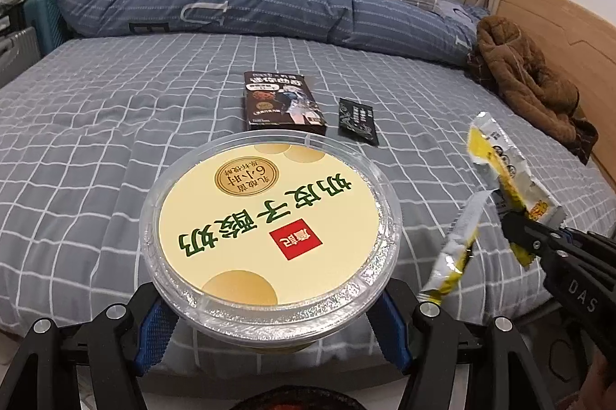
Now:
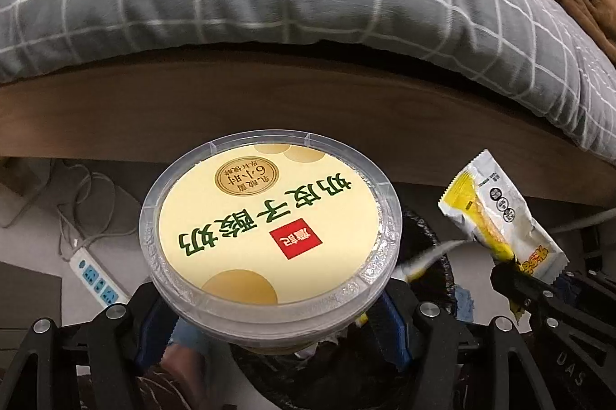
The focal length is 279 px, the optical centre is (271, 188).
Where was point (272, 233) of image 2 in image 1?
moved
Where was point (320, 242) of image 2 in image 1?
moved
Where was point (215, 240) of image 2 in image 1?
moved
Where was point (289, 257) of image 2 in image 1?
moved
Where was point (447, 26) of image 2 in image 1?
[317, 361]
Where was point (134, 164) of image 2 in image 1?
hidden
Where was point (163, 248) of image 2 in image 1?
on the gripper
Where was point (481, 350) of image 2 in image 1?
on the gripper
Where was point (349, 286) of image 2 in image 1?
moved
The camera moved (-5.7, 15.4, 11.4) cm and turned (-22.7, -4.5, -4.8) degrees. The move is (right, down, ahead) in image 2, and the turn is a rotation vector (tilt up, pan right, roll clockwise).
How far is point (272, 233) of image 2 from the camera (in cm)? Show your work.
Same point in image 1: it moved, so can't triangulate
Depth ≈ 8.0 cm
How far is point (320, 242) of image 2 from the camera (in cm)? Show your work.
Same point in image 1: it moved, so can't triangulate
Depth ≈ 7.8 cm
